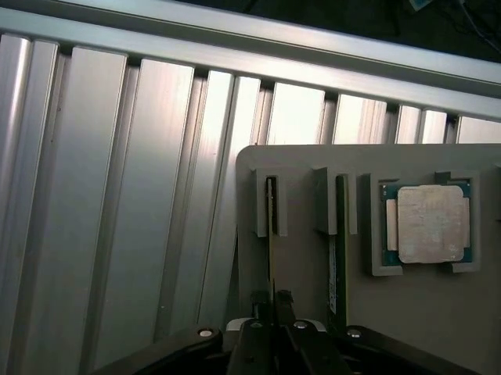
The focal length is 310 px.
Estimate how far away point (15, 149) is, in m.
0.175
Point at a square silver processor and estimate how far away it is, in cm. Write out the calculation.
Location: (432, 211)
Edges: (433, 185), (433, 262)
Size in pixels = 262 - 185 = 77 px
Physical size ~ 4.3 cm
Depth = focal length * physical size / size in pixels = 310 * 4.3 / 77 = 17.3 cm
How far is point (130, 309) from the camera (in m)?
0.177
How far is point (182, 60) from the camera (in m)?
0.183
